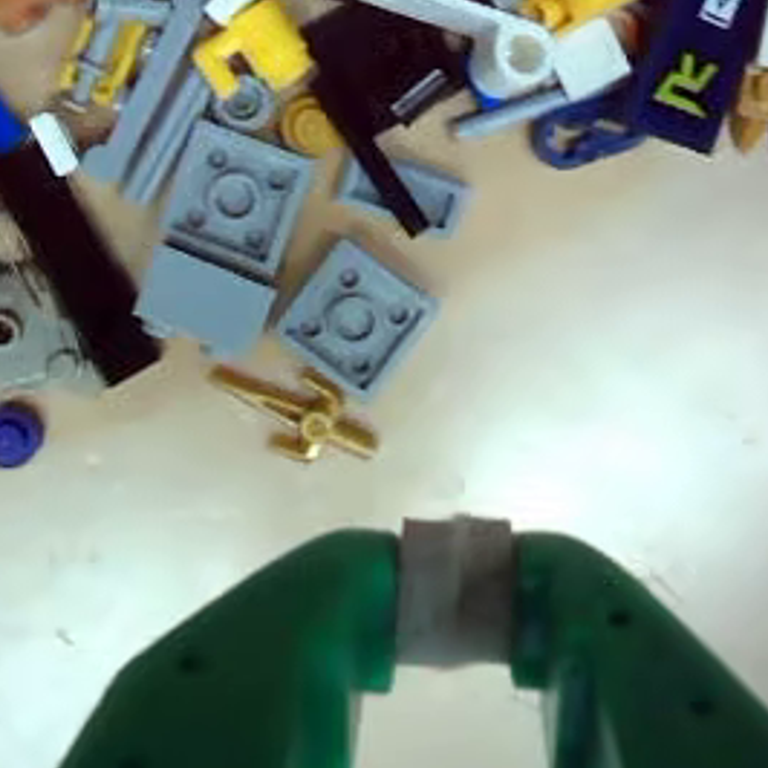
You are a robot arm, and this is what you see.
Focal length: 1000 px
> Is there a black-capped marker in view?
No.
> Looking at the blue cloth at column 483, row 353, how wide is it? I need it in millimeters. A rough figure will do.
Can't see any blue cloth.
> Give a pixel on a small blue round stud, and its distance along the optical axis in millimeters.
column 12, row 431, 136 millimetres
